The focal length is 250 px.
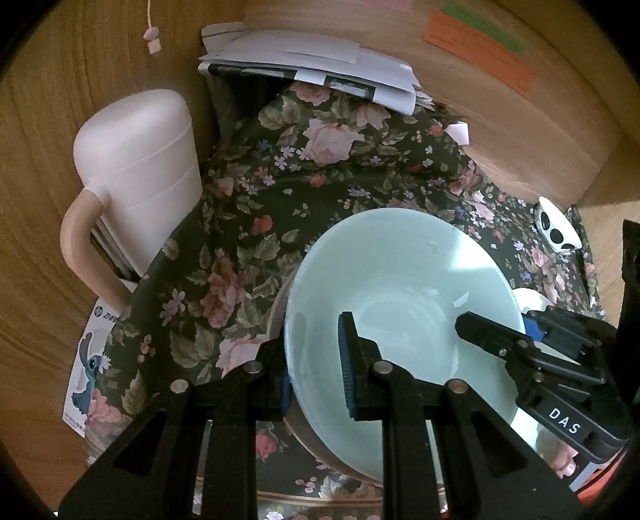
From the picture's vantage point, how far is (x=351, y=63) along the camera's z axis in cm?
18.2

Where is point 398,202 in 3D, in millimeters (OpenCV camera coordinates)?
(96, -67, 282)

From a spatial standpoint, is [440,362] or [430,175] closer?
[440,362]

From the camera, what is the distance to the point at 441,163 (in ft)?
0.891

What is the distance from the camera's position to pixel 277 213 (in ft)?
0.784

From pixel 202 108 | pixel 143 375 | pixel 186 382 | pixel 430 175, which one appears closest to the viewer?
pixel 186 382

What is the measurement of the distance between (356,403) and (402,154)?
0.264 metres

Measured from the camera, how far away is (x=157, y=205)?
0.386 ft

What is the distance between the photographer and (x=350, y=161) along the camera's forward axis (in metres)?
0.258

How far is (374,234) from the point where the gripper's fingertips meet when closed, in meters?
0.057

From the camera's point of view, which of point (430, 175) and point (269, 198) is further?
point (430, 175)

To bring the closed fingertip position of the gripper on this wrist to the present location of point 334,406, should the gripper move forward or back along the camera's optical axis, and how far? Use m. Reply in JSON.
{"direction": "back", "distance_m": 0.024}

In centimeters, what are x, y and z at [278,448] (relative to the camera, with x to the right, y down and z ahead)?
(-2.7, 12.6, 12.5)

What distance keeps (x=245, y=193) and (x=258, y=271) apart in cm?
9.7

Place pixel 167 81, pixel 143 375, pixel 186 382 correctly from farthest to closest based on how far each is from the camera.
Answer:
pixel 167 81
pixel 143 375
pixel 186 382

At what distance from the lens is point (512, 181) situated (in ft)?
1.219

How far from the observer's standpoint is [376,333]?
0.134 metres

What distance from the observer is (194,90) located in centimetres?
18.9

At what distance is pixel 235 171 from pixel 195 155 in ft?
0.347

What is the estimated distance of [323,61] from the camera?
0.576ft

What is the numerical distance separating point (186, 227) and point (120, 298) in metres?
0.066

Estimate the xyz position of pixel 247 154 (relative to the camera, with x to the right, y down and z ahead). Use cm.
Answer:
(-7.7, -10.9, 23.7)

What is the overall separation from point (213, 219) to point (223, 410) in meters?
0.164

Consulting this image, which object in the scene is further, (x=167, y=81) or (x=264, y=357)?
(x=167, y=81)

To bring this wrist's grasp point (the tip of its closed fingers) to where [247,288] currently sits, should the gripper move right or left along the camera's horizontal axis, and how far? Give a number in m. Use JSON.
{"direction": "left", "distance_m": 0.056}

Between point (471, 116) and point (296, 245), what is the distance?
36.5cm

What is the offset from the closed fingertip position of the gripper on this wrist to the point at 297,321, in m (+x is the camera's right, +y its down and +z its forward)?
(-0.009, -0.009, -0.035)
